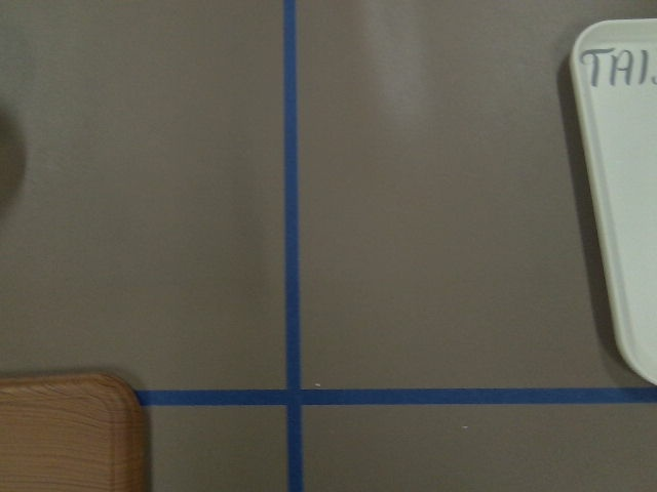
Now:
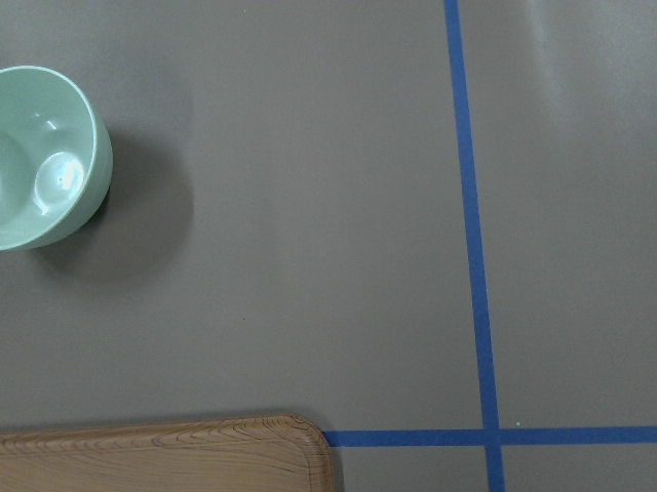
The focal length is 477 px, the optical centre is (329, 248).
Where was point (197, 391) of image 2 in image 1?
[14, 349]
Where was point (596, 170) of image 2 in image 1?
[409, 154]
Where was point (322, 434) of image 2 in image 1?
[134, 392]
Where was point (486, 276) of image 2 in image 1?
[301, 246]
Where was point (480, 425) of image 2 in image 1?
[283, 386]
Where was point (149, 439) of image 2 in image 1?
out of view
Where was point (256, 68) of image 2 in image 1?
[103, 36]
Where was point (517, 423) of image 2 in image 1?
[317, 384]
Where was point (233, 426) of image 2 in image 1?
[43, 383]
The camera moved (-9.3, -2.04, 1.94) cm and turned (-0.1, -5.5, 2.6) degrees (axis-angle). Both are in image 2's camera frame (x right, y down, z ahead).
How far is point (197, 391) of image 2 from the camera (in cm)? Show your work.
Match in image 1: (14, 349)
Lens distortion: small
Without the rotation = (14, 349) rotated by (0.1, 5.5, -2.6) degrees = (81, 355)
Disparity in x = 81 - 197 = -116 px
Pixels from centre = 81 - 329 = -248 px
Depth = (focal length * move right - pixels from centre * move ahead) / disparity = (477 * (-9.3) - (-248) * 1.94) / (-116) = (-4436.1 - (-481.12)) / (-116) = -3954.98 / (-116) = 34.1 cm
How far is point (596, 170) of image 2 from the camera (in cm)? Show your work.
Match in image 1: (409, 154)
Lens distortion: small
Without the rotation = (409, 154) rotated by (0.1, 5.5, -2.6) degrees = (453, 147)
Disparity in x = 453 - 596 = -143 px
Pixels from centre = 453 - 329 = 124 px
Depth = (focal length * move right - pixels from centre * move ahead) / disparity = (477 * (-9.3) - 124 * 1.94) / (-143) = (-4436.1 - 240.56) / (-143) = -4676.66 / (-143) = 32.7 cm
